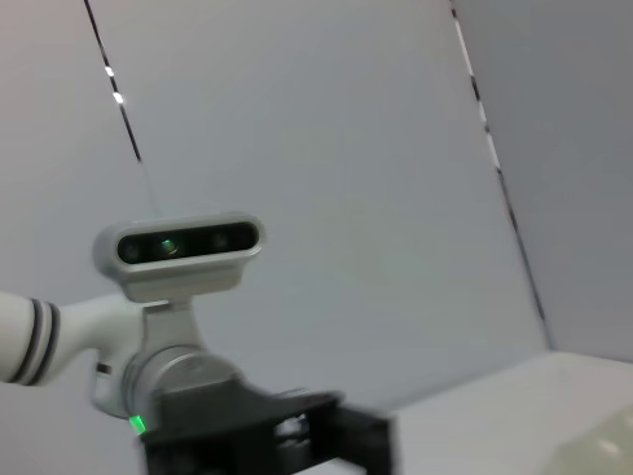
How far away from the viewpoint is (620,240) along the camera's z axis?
2.638ft

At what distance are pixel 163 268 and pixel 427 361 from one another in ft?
1.891

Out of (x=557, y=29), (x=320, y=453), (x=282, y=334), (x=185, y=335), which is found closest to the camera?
(x=320, y=453)

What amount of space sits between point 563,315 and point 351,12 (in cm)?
43.4

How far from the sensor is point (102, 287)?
2.813 ft

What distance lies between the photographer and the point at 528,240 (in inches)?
37.60

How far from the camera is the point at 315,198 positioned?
91.8 cm

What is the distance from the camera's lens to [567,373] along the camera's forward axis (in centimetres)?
87.1

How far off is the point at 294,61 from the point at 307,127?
3.03 inches

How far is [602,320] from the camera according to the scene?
868 mm

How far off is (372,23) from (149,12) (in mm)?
258

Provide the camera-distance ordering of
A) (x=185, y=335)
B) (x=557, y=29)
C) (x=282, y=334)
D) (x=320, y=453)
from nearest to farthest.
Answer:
(x=320, y=453) → (x=185, y=335) → (x=557, y=29) → (x=282, y=334)

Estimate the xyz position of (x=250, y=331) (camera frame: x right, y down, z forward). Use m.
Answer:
(-0.076, 0.110, 0.901)

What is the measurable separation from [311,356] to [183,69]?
36.1cm

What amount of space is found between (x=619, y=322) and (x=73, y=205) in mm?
599

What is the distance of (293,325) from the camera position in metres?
0.912

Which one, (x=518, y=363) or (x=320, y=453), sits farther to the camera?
(x=518, y=363)

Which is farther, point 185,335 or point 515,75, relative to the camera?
point 515,75

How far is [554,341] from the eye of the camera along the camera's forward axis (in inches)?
38.01

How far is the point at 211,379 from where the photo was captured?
1.490ft

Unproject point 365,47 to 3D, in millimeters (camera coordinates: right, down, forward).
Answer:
(58, -224, 937)

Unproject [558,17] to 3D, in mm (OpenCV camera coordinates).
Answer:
(239, -217, 799)
